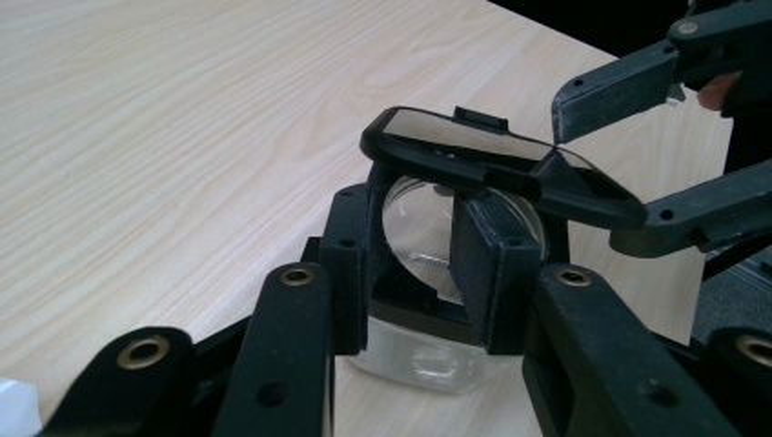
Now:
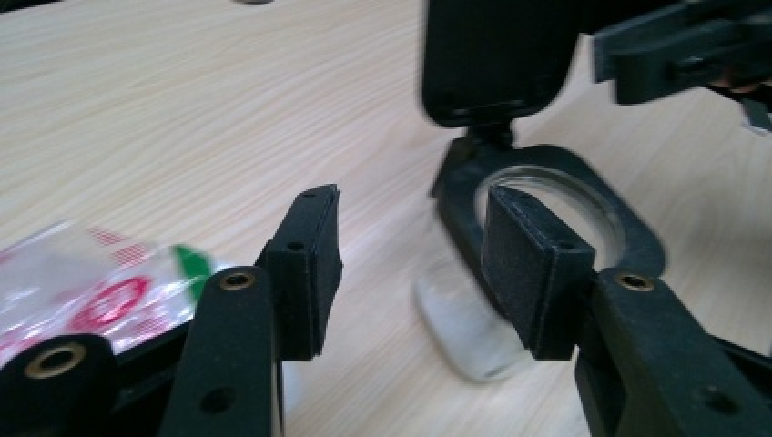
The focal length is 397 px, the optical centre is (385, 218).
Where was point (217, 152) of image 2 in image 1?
[61, 188]
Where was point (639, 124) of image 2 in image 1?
hidden
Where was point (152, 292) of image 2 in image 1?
out of view
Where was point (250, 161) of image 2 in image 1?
[105, 195]
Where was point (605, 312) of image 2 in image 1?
on the gripper
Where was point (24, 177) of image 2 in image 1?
out of view
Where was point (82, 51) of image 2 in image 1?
out of view
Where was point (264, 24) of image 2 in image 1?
[128, 17]
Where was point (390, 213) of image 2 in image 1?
[279, 243]
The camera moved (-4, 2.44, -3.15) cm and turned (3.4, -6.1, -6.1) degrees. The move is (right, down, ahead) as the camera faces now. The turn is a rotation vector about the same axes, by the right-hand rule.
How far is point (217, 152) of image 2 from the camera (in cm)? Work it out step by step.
In image 1: (61, 188)
Lens distortion: small
With the camera's turn undone = (61, 188) rotated by (-3.4, 6.1, 6.1) degrees = (131, 184)
Shift in x = 131 - 217 = -86 px
Pixels from centre = 131 - 385 = -254 px
Depth = (focal length × move right - pixels from centre × move ahead) / shift = (397 × (-4) - (-254) × (-3.15)) / (-86) = (-1588 - 800.1) / (-86) = -2388.1 / (-86) = 27.8 cm
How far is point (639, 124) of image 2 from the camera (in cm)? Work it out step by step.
In image 1: hidden, so can't triangulate
Depth ≈ 34.7 cm
